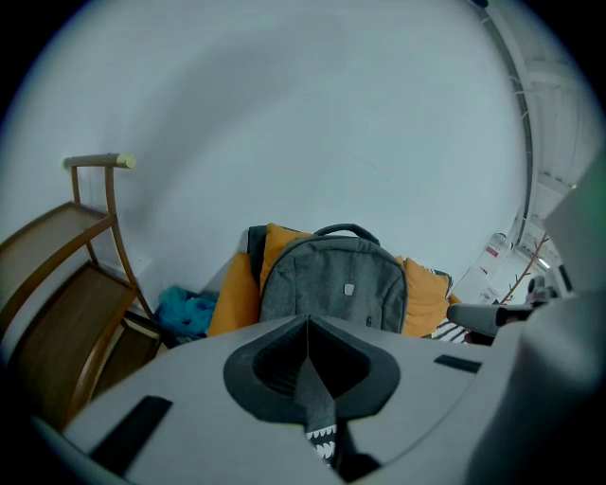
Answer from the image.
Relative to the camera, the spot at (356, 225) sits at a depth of 11 in.
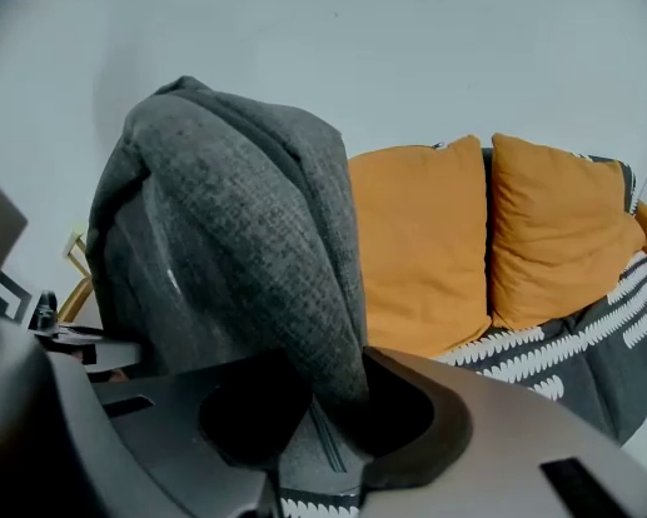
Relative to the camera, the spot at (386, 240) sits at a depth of 10 in.
